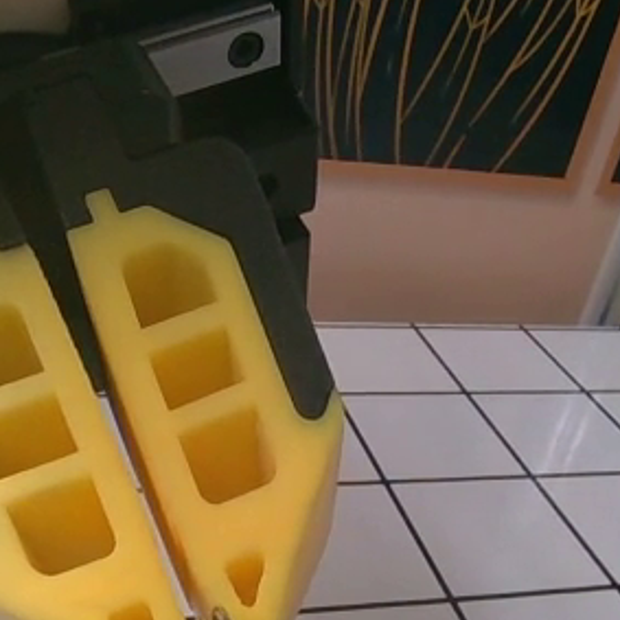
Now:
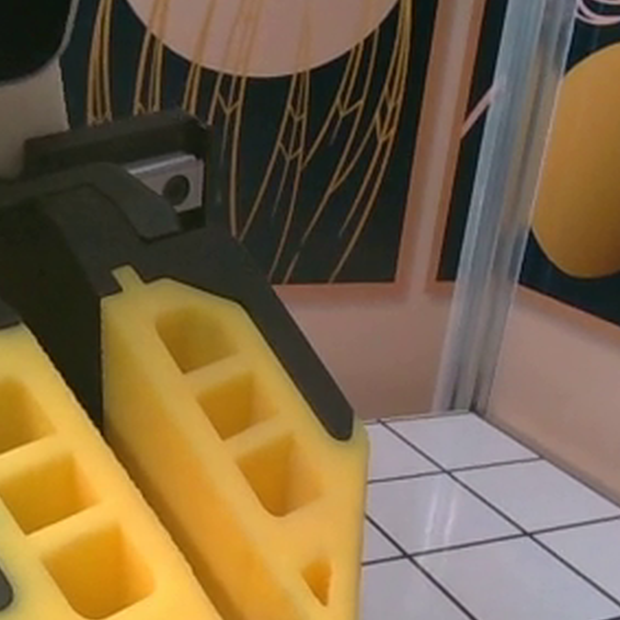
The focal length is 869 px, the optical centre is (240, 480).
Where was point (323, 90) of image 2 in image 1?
out of view
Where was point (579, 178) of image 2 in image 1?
out of view
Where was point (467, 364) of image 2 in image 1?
out of view
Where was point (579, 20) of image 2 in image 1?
out of view
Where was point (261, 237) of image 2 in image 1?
[428, 114]
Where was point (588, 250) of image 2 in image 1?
out of view
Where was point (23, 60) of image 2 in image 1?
moved
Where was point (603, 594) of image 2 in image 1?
out of view
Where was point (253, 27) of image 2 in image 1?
out of view
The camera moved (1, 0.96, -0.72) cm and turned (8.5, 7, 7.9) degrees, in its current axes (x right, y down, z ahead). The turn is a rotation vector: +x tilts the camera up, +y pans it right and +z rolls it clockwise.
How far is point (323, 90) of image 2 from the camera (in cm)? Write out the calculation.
In image 1: out of view, so can't triangulate
Depth by eye ≈ 68.4 cm
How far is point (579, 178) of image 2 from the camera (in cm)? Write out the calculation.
In image 1: out of view, so can't triangulate
Depth by eye ≈ 71.2 cm
